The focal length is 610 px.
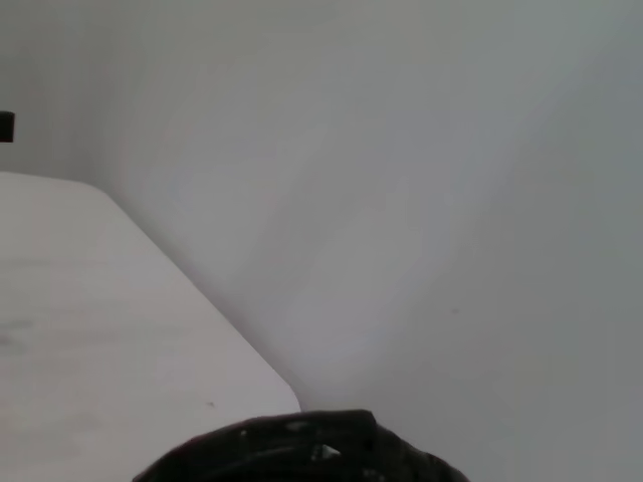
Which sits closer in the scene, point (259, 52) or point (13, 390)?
point (13, 390)

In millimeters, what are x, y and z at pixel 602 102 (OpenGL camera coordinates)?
(185, 94, -414)

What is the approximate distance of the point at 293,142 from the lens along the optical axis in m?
0.606

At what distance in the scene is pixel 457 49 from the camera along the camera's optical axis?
49.0 centimetres

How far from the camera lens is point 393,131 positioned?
527 mm

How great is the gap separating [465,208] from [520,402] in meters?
0.149

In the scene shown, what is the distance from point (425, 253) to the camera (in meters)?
0.499

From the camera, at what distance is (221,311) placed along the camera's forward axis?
0.667m

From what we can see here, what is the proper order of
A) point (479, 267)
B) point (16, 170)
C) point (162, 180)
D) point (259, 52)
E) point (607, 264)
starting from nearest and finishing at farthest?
point (607, 264) < point (479, 267) < point (259, 52) < point (162, 180) < point (16, 170)

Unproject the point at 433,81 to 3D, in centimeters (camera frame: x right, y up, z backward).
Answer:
(8.7, 13.2, -50.3)

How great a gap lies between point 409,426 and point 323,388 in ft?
0.313

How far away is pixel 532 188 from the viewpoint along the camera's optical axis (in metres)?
0.443

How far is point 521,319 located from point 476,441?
10.0cm

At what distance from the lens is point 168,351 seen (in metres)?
0.539

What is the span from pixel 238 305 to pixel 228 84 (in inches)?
9.66

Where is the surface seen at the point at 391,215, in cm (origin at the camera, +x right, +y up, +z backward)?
(5.4, 2.3, -52.3)

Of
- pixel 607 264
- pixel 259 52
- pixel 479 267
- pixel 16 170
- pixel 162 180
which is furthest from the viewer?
pixel 16 170

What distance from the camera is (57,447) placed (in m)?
0.390

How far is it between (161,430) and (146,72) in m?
0.509

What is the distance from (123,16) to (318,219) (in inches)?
18.45

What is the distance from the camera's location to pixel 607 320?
15.92 inches

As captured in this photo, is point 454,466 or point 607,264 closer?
point 607,264

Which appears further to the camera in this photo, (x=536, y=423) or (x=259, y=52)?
(x=259, y=52)
